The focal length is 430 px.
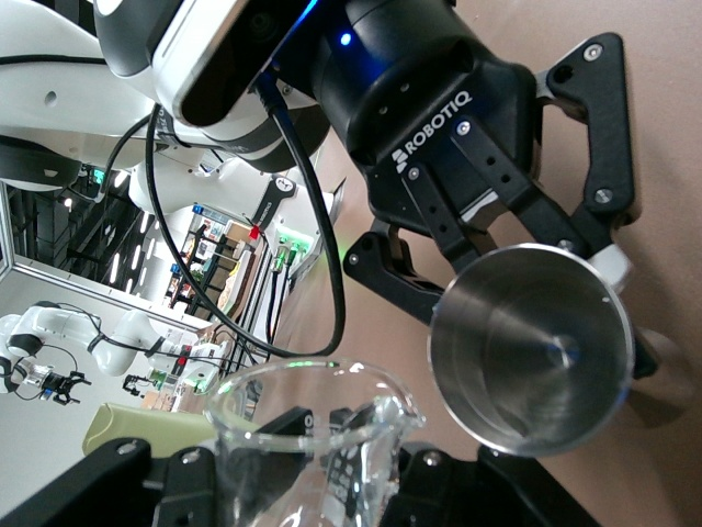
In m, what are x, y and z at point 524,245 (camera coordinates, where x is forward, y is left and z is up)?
(0.131, -0.053, 0.006)

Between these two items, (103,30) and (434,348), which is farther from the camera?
(103,30)

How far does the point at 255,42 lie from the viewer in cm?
15.8

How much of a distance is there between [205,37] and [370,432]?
141 millimetres

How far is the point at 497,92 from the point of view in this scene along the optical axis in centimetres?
17.6

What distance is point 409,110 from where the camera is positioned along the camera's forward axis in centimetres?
19.4

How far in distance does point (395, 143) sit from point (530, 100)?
61 mm

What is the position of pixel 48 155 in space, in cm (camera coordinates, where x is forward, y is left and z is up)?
(41.2, 29.9, 10.8)

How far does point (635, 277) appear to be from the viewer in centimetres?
23.2

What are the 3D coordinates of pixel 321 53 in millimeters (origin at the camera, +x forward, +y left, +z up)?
(195, 15, 98)

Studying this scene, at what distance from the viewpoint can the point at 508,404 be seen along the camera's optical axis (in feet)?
0.46

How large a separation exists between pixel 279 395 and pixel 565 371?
100 millimetres

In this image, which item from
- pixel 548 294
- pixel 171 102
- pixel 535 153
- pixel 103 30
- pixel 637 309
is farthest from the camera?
pixel 637 309

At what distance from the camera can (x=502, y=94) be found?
6.90 inches

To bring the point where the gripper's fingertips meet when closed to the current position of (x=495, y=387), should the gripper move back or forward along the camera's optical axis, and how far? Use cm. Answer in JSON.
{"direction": "back", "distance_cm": 2.0}

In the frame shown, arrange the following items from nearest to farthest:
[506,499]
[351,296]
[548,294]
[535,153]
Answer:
[506,499] < [548,294] < [535,153] < [351,296]

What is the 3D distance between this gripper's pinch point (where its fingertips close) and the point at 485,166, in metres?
0.12

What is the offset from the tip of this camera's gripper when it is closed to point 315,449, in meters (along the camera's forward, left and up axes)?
(-0.067, -0.002, 0.017)

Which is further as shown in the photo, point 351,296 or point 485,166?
point 351,296

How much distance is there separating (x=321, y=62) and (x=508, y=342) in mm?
147

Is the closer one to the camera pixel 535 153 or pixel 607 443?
pixel 535 153

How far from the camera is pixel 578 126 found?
1.061 ft

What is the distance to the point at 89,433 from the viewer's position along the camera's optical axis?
336 mm

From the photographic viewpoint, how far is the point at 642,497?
18.7cm

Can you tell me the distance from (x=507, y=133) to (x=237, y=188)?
0.72 m

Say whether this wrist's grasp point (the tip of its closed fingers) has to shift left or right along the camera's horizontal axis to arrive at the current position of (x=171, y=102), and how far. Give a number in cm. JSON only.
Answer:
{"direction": "left", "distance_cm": 5.8}

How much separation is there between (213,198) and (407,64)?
2.333 feet
